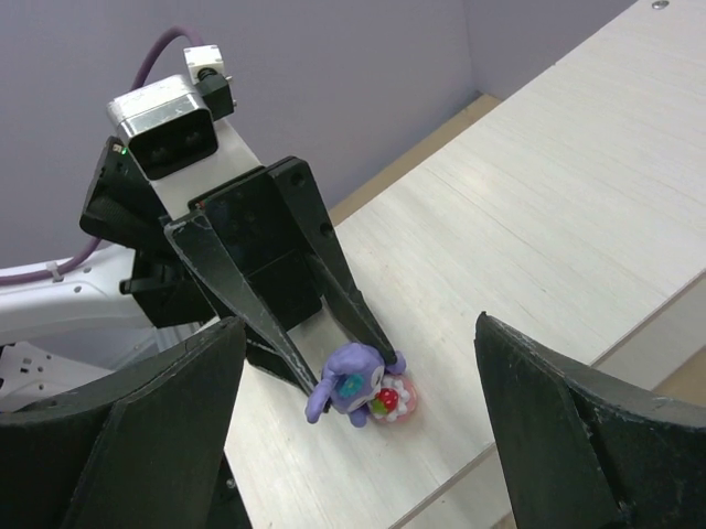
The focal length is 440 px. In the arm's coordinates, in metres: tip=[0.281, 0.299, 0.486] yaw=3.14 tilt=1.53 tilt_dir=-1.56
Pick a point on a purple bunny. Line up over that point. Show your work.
Purple bunny: at (351, 374)
Going straight down, the gripper lands at: (430, 428)
Error right in the image ≈ -0.023 m
Error up in the image ≈ 0.008 m
Image right, in the arm's axes = (cos(yaw), sin(yaw)) = (cos(3.14), sin(3.14)) = (-1.000, 0.002)
Image up, in the arm's axes = (-sin(yaw), cos(yaw)) = (-0.002, -1.000)
Move = error right * image right + error up * image up = -0.023 * (-1.000, 0.002) + 0.008 * (-0.002, -1.000) = (0.023, -0.008) m
Goal = tip + move = (0.281, 0.299) + (0.023, -0.008) = (0.304, 0.291) m
Length of the move = sqrt(0.023^2 + (-0.008)^2) = 0.024 m
Already lined up (within 0.02 m)? 0.024 >= 0.02, so no
